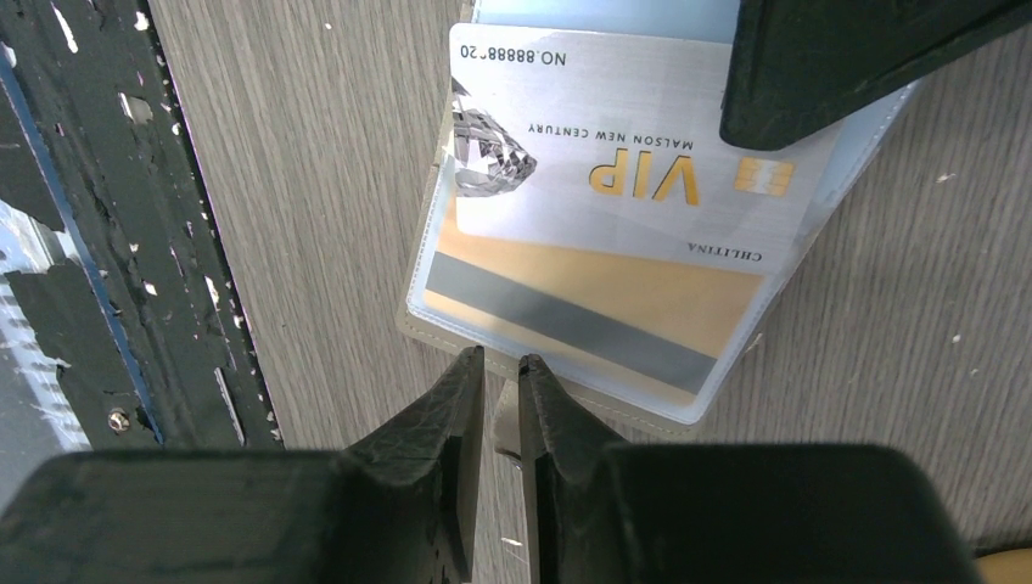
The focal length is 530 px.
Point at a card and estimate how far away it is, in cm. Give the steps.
Position in the image: (600, 169)
Endpoints: (452, 120), (823, 170)
Size in the image = √((823 − 452)² + (170 − 120)²) = 374 px
Real size ≈ 8.7 cm
Distance = focal length × real size ÷ size in the image = 530 × 8.7 ÷ 374 = 12.3 cm
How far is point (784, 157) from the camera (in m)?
0.117
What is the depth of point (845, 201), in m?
0.132
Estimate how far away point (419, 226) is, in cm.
16.4
